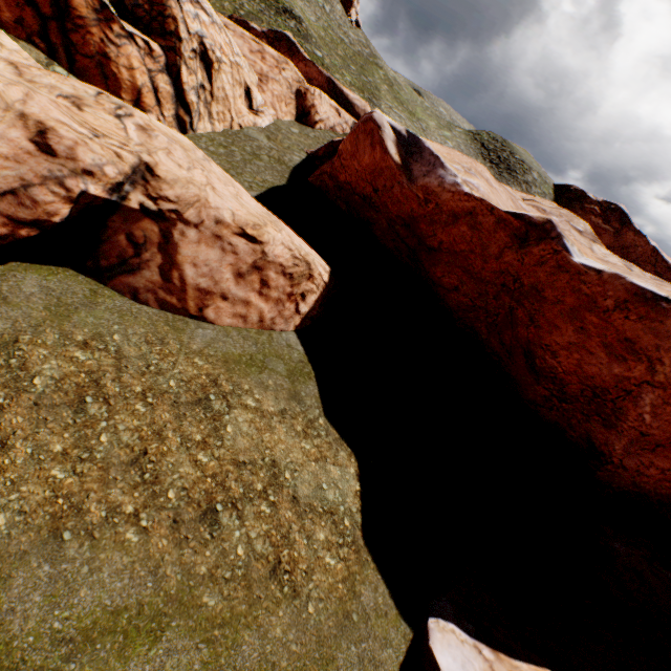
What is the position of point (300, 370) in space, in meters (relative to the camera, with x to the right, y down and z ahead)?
(-1.28, 1.28, 12.18)

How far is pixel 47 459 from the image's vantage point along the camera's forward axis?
7.42 meters

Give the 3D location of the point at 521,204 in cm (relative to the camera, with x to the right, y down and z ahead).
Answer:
(1154, -810, 2081)

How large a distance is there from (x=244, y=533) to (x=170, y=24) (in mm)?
23283

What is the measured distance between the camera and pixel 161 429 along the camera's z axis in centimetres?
891

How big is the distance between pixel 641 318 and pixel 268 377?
12.6 metres

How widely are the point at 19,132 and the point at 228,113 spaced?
50.1ft

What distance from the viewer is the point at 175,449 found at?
8766 mm

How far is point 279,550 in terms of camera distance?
27.5 ft

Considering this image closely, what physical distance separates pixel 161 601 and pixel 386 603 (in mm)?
5417

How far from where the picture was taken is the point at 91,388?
28.6ft

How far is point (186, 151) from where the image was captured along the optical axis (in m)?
13.4

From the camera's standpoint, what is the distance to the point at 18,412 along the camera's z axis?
7.66 metres

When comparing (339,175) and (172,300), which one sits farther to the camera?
(339,175)

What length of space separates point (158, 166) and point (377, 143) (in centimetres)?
1103

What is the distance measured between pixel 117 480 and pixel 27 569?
6.40 feet

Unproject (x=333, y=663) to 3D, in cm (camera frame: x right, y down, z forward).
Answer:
(-4, 732, 750)

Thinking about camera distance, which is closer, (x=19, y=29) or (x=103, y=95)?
(x=103, y=95)

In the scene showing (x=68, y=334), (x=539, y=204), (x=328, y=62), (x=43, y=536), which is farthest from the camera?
(x=328, y=62)

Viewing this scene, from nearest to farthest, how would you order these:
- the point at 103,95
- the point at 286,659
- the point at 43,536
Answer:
1. the point at 43,536
2. the point at 286,659
3. the point at 103,95

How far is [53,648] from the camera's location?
591cm

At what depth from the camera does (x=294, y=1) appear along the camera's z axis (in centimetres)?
4528
